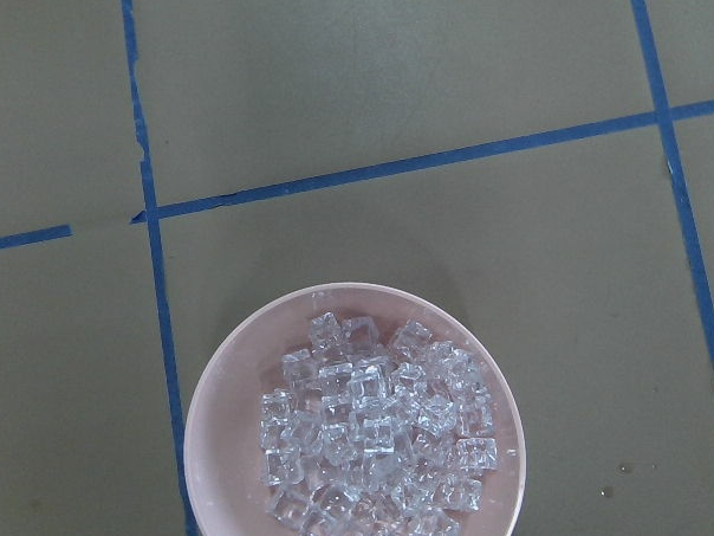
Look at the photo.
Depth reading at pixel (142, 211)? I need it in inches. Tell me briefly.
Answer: That's 17.8 inches.
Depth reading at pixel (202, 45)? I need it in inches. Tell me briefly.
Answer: That's 18.0 inches.
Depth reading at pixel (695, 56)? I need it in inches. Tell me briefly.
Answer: That's 16.3 inches.
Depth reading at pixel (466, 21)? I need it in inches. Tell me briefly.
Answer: That's 17.1 inches.
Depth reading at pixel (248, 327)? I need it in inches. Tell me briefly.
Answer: That's 13.4 inches.
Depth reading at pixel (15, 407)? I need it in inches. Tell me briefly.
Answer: That's 17.9 inches.
